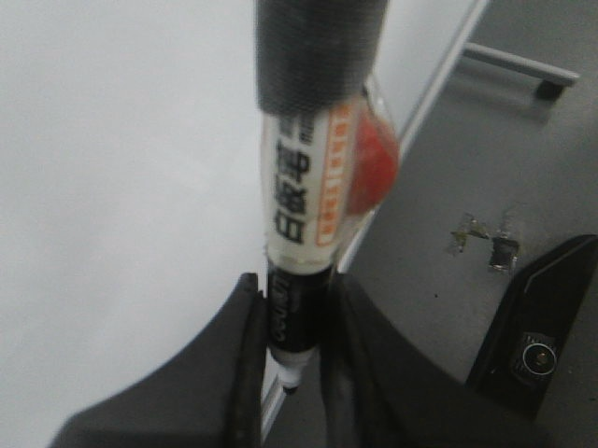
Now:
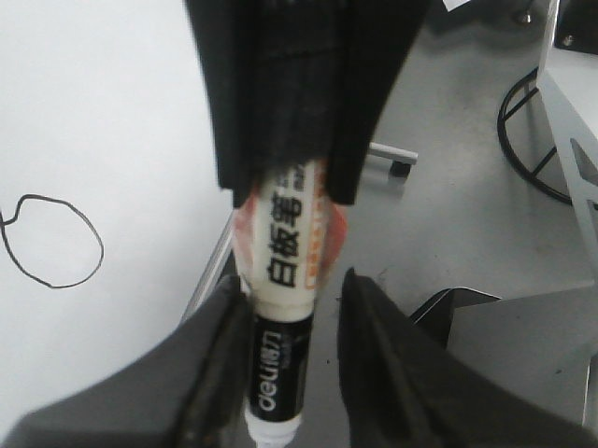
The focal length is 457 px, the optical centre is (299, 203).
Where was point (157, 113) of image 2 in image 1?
hidden
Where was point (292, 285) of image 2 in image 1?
moved
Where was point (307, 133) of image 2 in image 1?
moved
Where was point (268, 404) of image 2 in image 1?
moved
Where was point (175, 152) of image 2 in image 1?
hidden
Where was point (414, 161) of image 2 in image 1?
[570, 83]
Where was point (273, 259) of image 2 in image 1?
moved
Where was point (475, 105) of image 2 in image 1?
out of view
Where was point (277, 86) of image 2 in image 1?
moved
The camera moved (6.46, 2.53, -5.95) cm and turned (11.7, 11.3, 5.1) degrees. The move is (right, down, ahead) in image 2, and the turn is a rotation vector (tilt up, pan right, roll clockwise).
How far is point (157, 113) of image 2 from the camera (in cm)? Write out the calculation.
Same point in image 1: hidden, so can't triangulate
Depth: about 38.4 cm
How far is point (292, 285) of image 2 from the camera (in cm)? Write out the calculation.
Same point in image 1: it moved, so can't triangulate
Depth: about 10.0 cm
